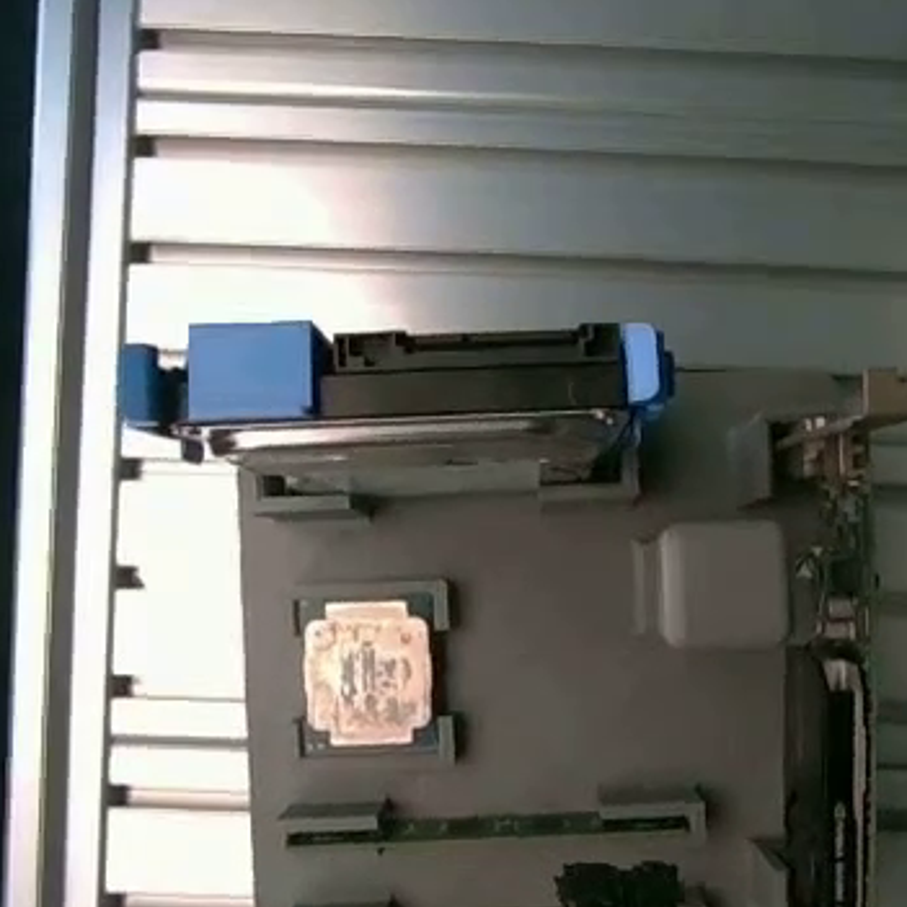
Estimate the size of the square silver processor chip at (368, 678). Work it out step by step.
Real size ≈ 4.9 cm
Edge pixels: (365, 604), (371, 746)
Size in the image = √((371 − 365)² + (746 − 604)²) = 142 px
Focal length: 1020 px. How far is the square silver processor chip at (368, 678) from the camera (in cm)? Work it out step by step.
Distance = focal length × real size ÷ size in the image = 1020 × 4.9 ÷ 142 = 35.2 cm
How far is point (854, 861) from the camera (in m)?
0.290
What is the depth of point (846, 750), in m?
0.290
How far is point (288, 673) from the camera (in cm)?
36.1
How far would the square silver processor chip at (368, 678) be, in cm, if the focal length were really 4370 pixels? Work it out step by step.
Distance = focal length × real size ÷ size in the image = 4370 × 4.9 ÷ 142 = 150.8 cm
